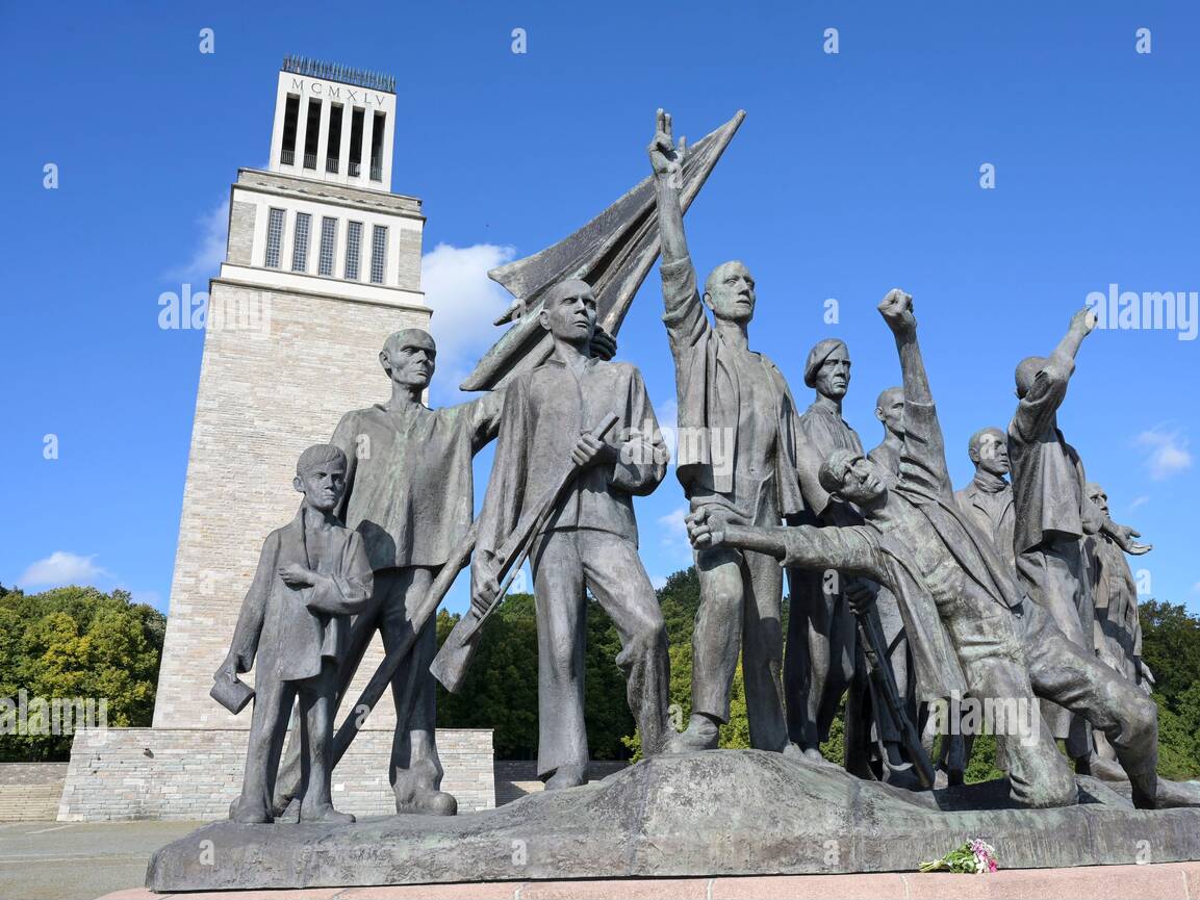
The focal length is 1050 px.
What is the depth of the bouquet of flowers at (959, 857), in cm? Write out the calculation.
Opposite edges: (919, 866), (999, 866)
Actual size ≈ 33.4 cm
Size in the image = 999 - 919 = 80 px
Depth = focal length × actual size / size in the image = 1050 × 33.4 / 80 = 438.4 cm
